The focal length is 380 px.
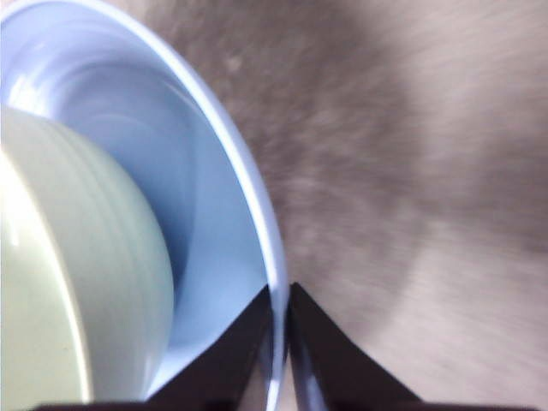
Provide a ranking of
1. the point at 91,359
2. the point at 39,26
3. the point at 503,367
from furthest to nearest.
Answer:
the point at 39,26 > the point at 503,367 > the point at 91,359

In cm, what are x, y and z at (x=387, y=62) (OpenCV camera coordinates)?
(4.0, -5.3, 14.5)

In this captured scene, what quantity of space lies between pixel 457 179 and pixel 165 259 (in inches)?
4.16

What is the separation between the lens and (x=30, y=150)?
0.334 ft

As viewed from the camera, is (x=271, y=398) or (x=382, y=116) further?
(x=382, y=116)

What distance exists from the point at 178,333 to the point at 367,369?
105 mm

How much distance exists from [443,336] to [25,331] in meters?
0.176

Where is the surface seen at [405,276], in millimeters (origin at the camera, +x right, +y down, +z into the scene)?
(47, 27, 146)

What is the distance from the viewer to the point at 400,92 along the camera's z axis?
143 mm

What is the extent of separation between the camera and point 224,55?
18.5cm

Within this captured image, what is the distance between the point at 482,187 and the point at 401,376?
7.8 cm

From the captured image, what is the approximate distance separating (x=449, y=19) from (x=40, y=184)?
13.6cm

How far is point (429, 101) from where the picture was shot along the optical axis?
5.43 inches

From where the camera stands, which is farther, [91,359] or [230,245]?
[230,245]

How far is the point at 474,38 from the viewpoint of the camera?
5.09 inches

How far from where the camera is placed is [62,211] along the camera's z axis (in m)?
0.099

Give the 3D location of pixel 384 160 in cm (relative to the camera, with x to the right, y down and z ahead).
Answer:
(4.0, -1.7, 14.8)

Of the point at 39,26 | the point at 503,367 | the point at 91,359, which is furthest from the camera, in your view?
the point at 39,26

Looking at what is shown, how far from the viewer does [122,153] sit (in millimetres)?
164

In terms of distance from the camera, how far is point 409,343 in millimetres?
147

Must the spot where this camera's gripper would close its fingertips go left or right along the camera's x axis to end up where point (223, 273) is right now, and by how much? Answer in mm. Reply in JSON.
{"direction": "left", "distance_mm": 23}

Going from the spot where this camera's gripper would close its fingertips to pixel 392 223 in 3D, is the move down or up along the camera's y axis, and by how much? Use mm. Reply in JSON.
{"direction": "up", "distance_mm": 23}

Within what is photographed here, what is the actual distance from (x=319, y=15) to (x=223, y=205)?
8.8cm

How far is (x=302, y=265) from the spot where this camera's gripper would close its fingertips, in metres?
0.048

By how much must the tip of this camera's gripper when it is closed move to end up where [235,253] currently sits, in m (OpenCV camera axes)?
(-0.017, -0.012, 0.017)

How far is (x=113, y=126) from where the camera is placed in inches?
6.49

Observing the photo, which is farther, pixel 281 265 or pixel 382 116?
pixel 382 116
